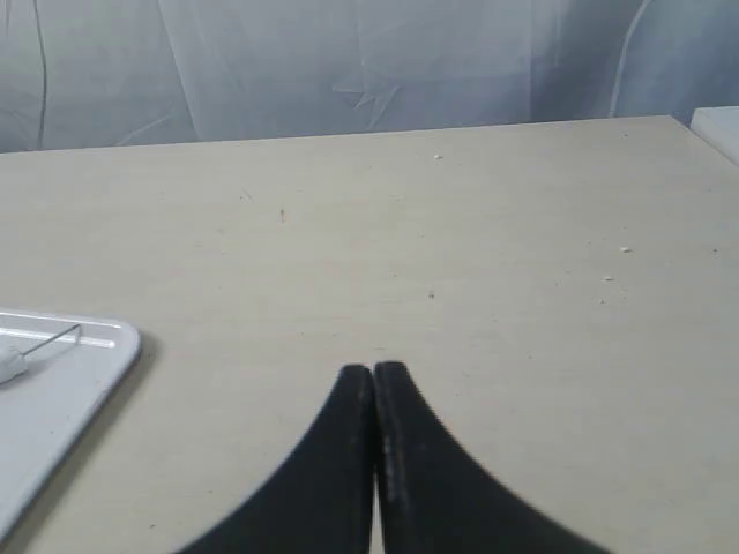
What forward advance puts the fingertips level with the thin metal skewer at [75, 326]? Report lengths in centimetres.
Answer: Roughly 25.9 centimetres.
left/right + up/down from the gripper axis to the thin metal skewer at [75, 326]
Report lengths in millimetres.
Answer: Shift 202 millimetres to the left and 114 millimetres down.
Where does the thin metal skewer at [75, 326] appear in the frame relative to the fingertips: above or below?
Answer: The thin metal skewer at [75, 326] appears above the fingertips in the frame.
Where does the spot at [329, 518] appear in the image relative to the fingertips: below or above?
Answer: In the image, the spot at [329, 518] is below the fingertips.
